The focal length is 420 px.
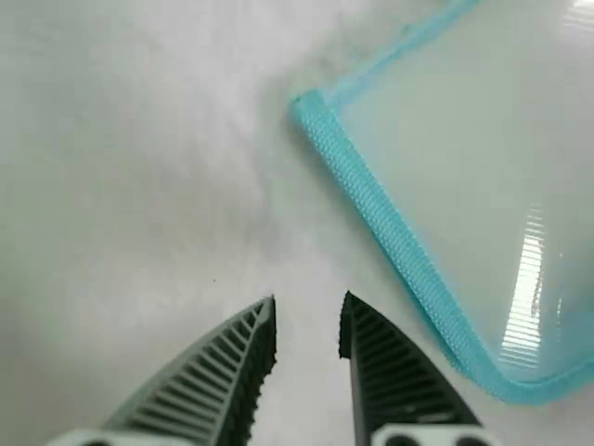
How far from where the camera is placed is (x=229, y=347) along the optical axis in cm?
10.3

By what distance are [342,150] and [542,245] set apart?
0.081m

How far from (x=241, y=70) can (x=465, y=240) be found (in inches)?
4.14

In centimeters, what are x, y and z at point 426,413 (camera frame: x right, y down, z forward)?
(2.5, 3.7, 8.3)

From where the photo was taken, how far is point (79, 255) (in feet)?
0.565

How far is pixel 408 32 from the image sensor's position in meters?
0.150

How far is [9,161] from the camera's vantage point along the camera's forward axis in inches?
6.73

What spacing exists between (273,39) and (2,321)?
16.1cm

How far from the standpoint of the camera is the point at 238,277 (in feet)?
0.556

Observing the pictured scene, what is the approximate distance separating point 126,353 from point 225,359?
0.313 ft

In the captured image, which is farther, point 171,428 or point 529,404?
point 529,404

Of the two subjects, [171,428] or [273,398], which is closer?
[171,428]

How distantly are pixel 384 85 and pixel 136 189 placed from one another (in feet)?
0.341

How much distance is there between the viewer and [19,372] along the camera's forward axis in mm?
179

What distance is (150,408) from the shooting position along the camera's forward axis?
8.4 cm

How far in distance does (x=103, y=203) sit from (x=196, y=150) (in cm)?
4.4

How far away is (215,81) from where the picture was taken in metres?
0.162

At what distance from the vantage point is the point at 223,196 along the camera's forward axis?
6.56 inches

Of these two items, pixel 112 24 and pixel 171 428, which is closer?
pixel 171 428

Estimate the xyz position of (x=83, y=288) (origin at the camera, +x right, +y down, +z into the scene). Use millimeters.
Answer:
(-88, 27, 174)

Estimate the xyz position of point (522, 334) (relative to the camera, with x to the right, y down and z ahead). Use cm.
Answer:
(8.4, 4.1, 15.8)
